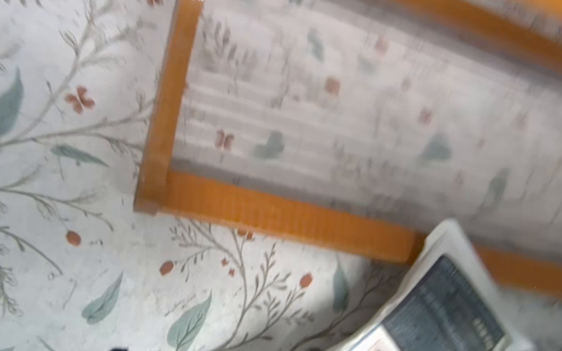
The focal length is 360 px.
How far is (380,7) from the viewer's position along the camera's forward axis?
0.28 m

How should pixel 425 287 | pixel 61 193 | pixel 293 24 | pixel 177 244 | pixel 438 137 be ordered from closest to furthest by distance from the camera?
pixel 61 193 < pixel 177 244 < pixel 425 287 < pixel 293 24 < pixel 438 137

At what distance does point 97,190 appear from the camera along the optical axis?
175 millimetres

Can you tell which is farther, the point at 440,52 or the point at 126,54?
the point at 440,52

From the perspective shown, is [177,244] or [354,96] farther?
[354,96]

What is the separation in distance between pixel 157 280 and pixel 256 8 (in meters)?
0.17

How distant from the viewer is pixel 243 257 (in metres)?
0.21

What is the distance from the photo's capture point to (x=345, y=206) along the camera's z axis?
0.24m

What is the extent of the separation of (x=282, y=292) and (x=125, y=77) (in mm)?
147

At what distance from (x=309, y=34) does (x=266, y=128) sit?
74mm

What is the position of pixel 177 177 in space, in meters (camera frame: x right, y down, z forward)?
(-0.052, 0.001, 0.171)

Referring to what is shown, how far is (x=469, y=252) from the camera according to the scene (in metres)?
0.23

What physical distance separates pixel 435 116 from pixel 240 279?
186 mm

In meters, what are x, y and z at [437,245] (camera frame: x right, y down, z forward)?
(0.082, 0.035, 0.218)

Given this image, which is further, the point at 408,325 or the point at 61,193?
the point at 408,325

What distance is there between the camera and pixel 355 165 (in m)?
0.25

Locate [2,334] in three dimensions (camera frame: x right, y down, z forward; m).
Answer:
(-0.129, 0.069, 0.147)

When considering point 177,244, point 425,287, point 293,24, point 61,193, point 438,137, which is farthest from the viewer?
point 438,137

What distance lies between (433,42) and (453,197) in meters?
0.11

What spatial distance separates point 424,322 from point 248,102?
0.487ft

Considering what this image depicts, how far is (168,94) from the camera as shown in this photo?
0.16 meters

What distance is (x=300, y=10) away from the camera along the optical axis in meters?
0.25

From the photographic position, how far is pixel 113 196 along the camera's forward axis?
178mm
